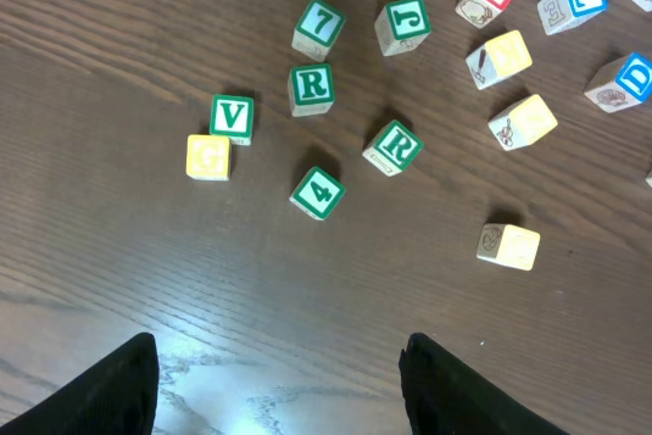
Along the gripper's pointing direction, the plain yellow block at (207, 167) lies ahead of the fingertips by 21cm.
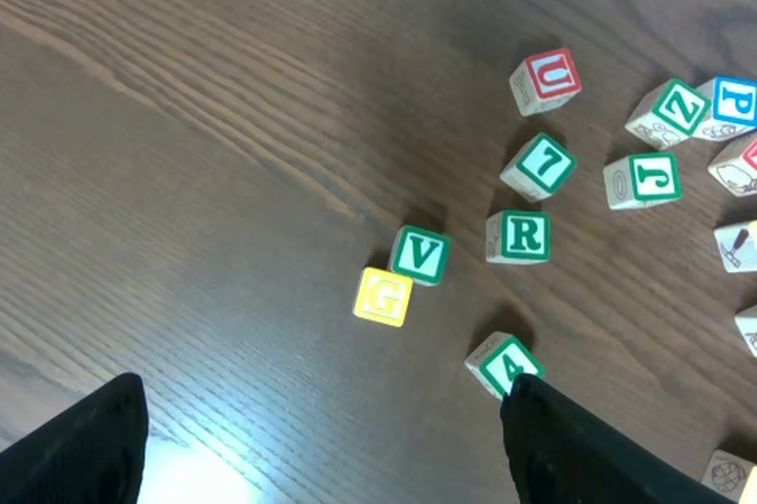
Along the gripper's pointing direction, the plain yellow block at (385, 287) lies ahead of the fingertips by 19cm.
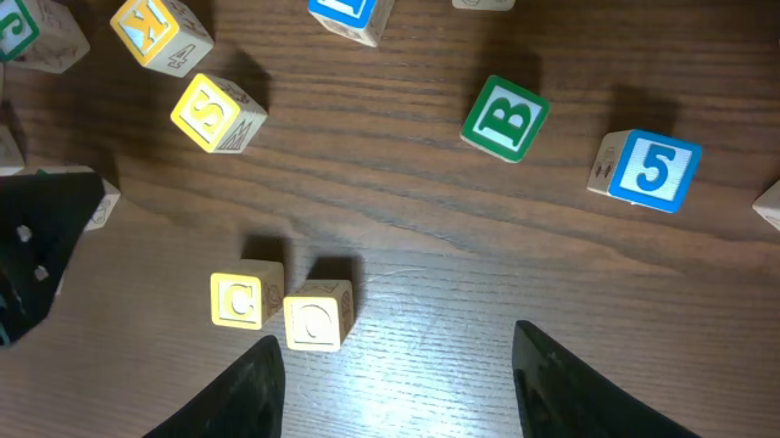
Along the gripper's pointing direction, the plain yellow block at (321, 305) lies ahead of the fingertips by 9cm.
